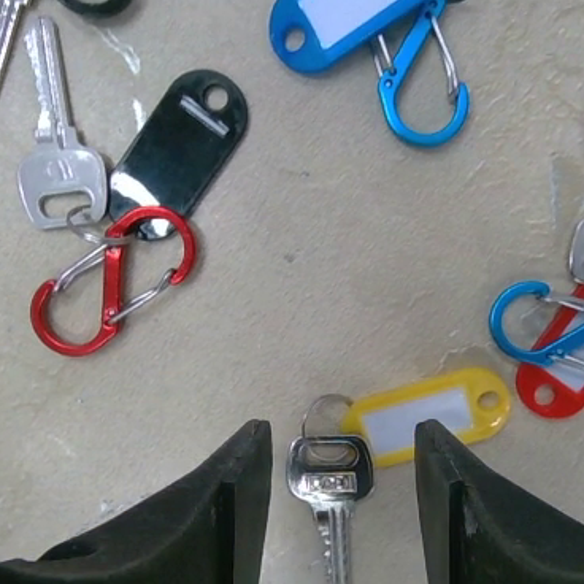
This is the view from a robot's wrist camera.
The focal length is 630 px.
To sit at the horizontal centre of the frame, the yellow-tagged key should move left.
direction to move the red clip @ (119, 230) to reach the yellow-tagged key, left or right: right
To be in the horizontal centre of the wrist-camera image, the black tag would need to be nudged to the right.
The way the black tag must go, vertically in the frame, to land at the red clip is down.
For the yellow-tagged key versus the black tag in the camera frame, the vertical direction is down.
